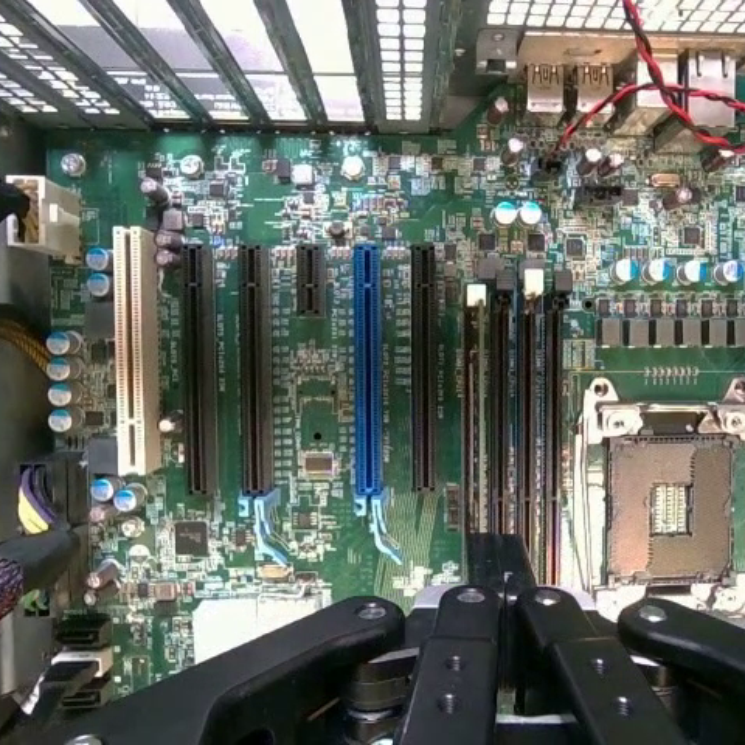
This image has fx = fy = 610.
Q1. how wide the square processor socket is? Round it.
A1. 2 inches

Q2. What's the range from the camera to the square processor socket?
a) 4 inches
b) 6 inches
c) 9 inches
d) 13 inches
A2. c

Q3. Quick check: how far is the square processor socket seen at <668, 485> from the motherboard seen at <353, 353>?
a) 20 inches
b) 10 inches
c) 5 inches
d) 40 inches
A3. c

